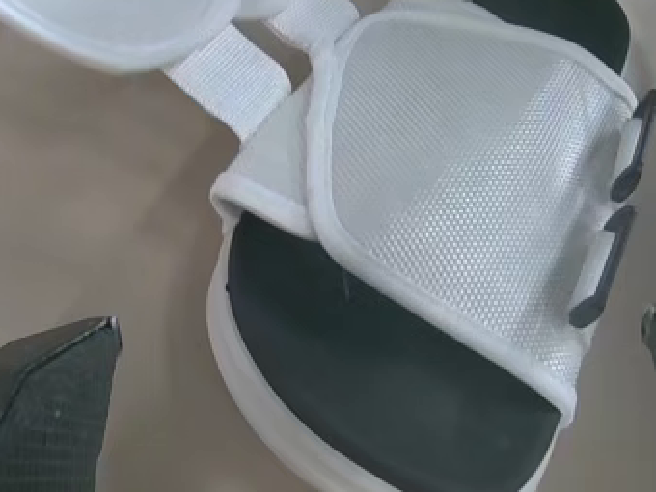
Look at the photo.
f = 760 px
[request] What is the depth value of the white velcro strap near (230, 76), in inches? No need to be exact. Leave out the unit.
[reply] 7
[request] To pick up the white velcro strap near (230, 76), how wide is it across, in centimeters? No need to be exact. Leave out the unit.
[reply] 2
